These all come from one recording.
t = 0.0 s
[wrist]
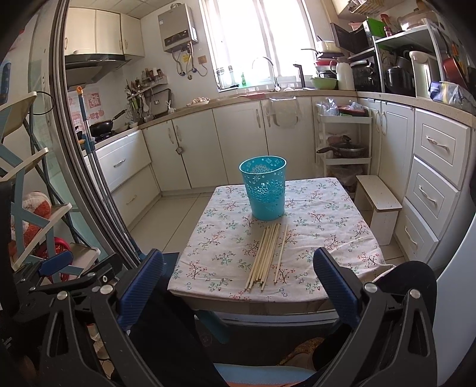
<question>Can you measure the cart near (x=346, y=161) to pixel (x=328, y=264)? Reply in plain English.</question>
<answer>~117.4 centimeters</answer>
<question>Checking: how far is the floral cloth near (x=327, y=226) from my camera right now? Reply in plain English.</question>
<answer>45.7 centimeters, roughly.</answer>
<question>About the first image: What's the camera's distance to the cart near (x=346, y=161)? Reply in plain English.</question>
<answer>102.4 centimeters from the camera.</answer>
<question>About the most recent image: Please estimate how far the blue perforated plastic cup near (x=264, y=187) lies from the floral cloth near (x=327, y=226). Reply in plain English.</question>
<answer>It comes to 20.5 centimeters.</answer>
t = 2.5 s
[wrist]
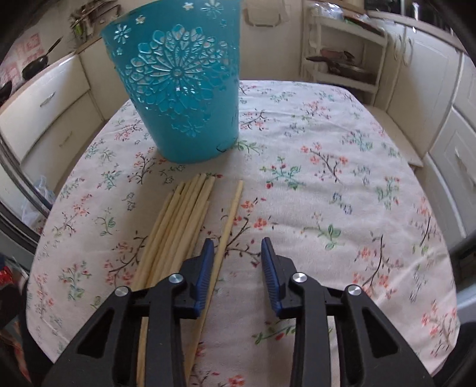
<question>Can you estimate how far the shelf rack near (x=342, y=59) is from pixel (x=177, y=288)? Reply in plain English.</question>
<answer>Straight line: 101.5 centimeters.</answer>
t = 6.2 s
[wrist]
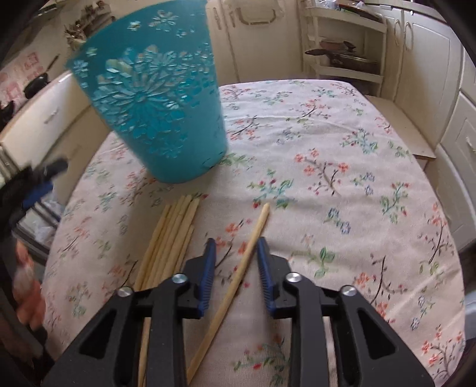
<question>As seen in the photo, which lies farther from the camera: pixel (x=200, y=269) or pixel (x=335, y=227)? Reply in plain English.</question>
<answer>Pixel (x=335, y=227).</answer>
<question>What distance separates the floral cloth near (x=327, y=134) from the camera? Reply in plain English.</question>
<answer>It's 18.3 centimeters away.</answer>
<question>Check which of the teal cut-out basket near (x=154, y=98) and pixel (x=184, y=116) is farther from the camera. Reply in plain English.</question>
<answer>That would be pixel (x=184, y=116).</answer>
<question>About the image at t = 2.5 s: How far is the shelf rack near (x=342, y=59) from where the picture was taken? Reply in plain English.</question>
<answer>Depth: 57.3 centimeters.</answer>
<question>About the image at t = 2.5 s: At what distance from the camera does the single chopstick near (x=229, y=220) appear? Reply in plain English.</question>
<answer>14.5 centimeters, roughly.</answer>
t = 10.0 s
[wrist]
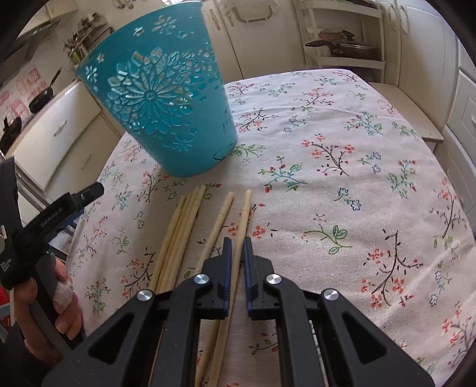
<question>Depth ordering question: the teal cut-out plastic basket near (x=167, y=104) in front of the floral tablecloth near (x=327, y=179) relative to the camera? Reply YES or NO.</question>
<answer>YES.</answer>
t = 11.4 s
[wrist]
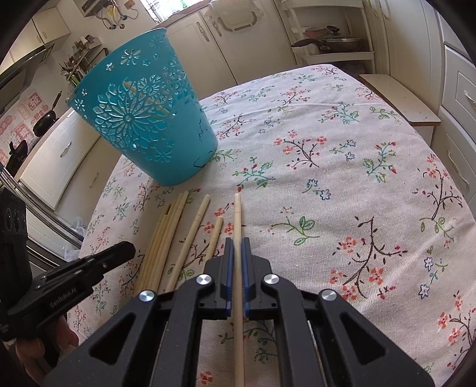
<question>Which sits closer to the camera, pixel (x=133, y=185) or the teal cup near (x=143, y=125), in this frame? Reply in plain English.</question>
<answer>The teal cup near (x=143, y=125) is closer to the camera.</answer>
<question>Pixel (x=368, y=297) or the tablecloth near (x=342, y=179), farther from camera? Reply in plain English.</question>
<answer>the tablecloth near (x=342, y=179)</answer>
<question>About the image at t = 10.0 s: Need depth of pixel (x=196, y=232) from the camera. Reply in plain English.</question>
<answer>Depth: 15.1 centimeters.</answer>
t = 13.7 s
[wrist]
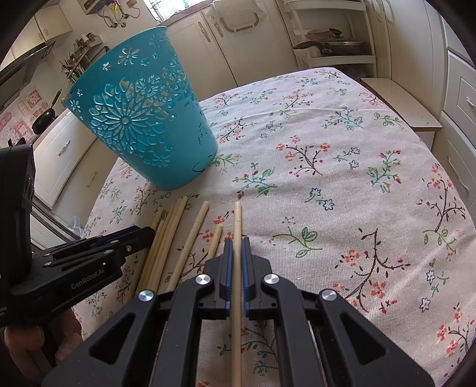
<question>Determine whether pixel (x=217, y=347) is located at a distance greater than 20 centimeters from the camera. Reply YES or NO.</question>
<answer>NO.</answer>
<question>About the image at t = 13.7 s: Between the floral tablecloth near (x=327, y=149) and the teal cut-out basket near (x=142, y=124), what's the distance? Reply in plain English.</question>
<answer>16.8 centimeters</answer>
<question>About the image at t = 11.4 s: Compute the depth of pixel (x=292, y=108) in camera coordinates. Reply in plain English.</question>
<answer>Roughly 20.6 centimeters from the viewpoint.</answer>
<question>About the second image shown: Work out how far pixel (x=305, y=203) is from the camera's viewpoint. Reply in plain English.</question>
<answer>14.8 centimeters from the camera.</answer>
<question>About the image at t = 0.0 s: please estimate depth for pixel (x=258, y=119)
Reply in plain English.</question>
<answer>125.6 centimeters.</answer>
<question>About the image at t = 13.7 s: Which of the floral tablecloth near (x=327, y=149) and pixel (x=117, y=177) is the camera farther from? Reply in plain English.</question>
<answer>Pixel (x=117, y=177) sits farther back.</answer>
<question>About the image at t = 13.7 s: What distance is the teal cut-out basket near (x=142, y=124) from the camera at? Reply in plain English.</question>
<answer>The camera is 13.2 centimeters from the teal cut-out basket near (x=142, y=124).</answer>
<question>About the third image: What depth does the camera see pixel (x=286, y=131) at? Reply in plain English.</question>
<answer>Somewhere near 19.7 centimeters.</answer>
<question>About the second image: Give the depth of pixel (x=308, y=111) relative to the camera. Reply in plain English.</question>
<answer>It's roughly 23.5 centimeters from the lens.</answer>
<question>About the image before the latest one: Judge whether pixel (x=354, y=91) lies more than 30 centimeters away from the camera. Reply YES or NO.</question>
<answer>NO.</answer>
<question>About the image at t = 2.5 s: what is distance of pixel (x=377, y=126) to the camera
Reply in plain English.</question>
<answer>Pixel (x=377, y=126) sits about 20.6 centimeters away.</answer>
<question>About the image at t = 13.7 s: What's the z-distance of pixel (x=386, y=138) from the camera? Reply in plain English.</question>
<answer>Pixel (x=386, y=138) sits about 12.8 centimeters away.</answer>
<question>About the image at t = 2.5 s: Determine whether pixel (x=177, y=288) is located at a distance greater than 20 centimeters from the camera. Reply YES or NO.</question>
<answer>NO.</answer>
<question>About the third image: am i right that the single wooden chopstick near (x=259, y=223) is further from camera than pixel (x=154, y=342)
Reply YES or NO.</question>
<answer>YES.</answer>
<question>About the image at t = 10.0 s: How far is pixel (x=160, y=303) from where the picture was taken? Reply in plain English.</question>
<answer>Close to 6.7 centimeters.</answer>
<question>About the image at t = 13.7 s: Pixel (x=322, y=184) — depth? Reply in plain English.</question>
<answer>Pixel (x=322, y=184) sits about 13.4 centimeters away.</answer>
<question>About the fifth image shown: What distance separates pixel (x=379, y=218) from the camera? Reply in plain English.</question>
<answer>Roughly 9.7 centimeters.</answer>
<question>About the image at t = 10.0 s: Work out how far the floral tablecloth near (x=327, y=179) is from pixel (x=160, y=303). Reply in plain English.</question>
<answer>Around 14.7 centimeters, point to point.</answer>
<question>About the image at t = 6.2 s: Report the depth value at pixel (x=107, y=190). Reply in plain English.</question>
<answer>I'd estimate 20.1 centimeters.</answer>
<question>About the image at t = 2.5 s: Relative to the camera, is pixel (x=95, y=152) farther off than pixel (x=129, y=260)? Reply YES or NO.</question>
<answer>YES.</answer>
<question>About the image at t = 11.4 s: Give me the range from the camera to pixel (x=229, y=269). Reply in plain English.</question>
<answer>About 8.8 centimeters from the camera.</answer>
